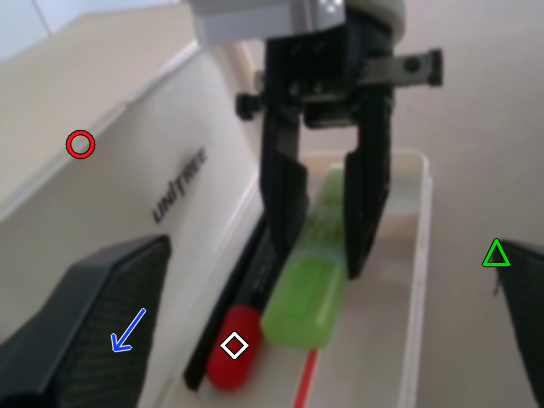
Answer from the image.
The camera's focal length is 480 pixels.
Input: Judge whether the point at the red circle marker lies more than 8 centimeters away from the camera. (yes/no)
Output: yes
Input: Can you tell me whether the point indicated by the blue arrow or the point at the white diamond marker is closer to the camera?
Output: the point indicated by the blue arrow
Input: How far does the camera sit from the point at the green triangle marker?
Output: approx. 9.8 centimeters
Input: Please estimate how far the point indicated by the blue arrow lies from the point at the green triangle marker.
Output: approx. 7.7 centimeters
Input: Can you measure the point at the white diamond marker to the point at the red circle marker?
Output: approx. 9.2 centimeters
